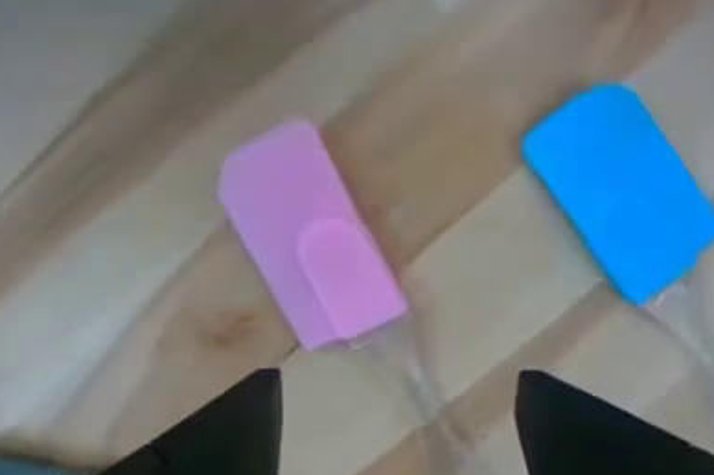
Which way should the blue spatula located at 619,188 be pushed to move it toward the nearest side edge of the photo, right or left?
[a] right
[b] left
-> a
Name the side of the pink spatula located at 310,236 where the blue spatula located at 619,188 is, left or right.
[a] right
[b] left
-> a
